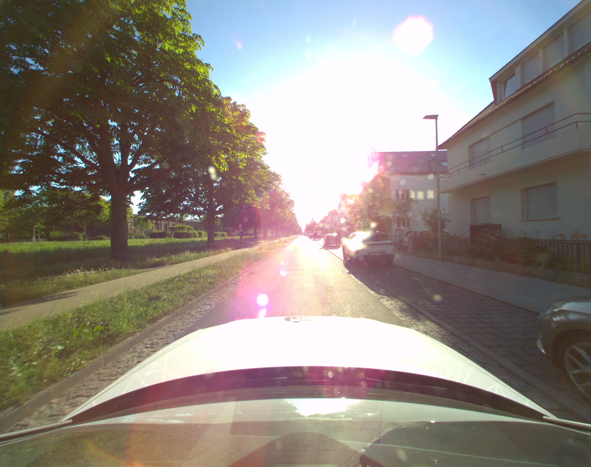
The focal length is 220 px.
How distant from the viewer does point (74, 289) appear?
5878mm

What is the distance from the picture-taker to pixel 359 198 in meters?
22.7

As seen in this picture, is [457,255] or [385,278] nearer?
[385,278]

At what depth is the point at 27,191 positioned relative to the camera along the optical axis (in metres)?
9.87

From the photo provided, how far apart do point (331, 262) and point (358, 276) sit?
3942mm

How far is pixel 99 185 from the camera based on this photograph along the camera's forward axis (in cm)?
1037

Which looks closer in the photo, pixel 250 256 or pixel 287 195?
pixel 250 256

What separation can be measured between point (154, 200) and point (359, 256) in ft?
46.0

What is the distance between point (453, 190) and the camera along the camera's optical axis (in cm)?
1328

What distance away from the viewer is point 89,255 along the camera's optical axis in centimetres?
1252

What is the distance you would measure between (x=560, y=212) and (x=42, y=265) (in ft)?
69.8

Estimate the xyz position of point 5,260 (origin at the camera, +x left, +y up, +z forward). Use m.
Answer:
(13.73, -1.28, 10.32)

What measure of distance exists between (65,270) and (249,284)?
6.88 m

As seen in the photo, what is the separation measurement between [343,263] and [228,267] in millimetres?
6075

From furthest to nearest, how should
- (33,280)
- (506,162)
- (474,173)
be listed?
1. (474,173)
2. (506,162)
3. (33,280)

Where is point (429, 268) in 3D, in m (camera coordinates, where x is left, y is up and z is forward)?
(-5.15, -1.44, 8.74)

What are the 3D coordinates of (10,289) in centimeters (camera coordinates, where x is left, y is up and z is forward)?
(658, -128, 503)

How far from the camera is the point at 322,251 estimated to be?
19.1 m

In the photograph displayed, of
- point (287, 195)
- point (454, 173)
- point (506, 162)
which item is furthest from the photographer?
point (287, 195)

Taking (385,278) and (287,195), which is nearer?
(385,278)

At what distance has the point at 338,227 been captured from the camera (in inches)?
2274

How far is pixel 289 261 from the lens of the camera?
1283cm

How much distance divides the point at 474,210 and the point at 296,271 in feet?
36.0
